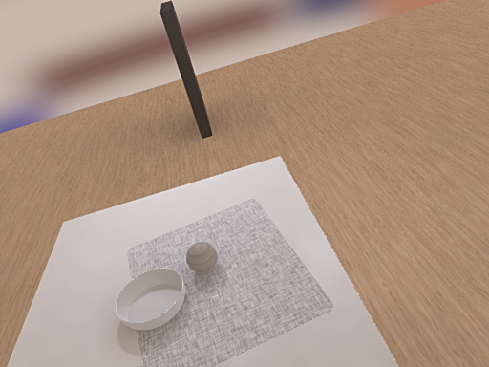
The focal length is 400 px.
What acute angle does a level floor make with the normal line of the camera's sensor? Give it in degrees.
about 31°

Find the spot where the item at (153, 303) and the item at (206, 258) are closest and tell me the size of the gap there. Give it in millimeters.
about 27 mm

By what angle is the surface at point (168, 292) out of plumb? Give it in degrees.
about 90°

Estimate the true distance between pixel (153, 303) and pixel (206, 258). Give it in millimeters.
about 141 mm

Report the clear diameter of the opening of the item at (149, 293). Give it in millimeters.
about 137 mm

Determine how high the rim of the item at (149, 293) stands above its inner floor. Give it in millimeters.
about 34 mm

